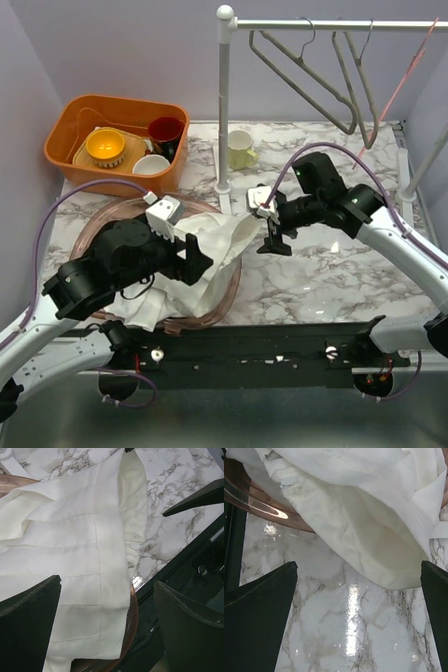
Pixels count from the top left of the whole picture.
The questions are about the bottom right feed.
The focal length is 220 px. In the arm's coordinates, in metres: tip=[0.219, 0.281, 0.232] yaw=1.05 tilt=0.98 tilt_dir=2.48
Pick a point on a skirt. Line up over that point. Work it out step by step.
Skirt: at (354, 475)
Going straight down, the gripper lands at: (355, 566)
Gap right in the image: about -0.002 m
Gap up in the image: about 0.067 m
Image right, in the arm's axes = (cos(yaw), sin(yaw)) = (cos(1.05), sin(1.05)) = (0.498, 0.867)
Image up, in the arm's axes = (-sin(yaw), cos(yaw)) = (-0.867, 0.498)
Move = gap right * image right + gap up * image up = -0.002 * (0.498, 0.867) + 0.067 * (-0.867, 0.498) = (-0.059, 0.032) m
New position = tip + move = (0.219, 0.281) + (-0.059, 0.032) = (0.160, 0.313) m
Distance to move = sqrt((-0.059)^2 + 0.032^2) = 0.067 m
Lined up to begin with (within 0.02 m)? 0.067 >= 0.02, so no
